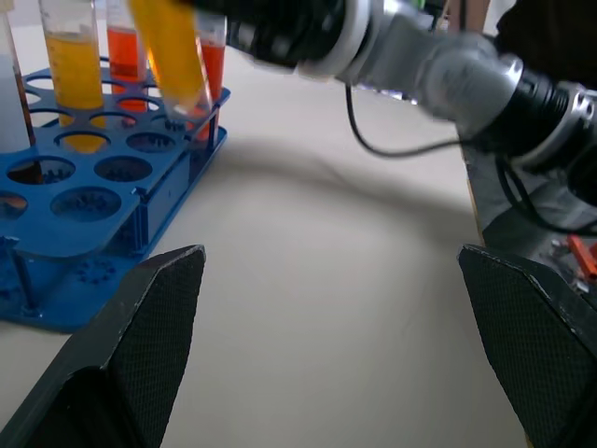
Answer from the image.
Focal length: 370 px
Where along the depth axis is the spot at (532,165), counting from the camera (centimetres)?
27.6 cm
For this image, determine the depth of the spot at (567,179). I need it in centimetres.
27.1 cm
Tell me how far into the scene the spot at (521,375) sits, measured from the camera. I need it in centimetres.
7.3 cm
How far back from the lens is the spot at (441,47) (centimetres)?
24.3 cm
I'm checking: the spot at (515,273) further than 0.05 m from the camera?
Yes
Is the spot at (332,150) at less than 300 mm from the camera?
No
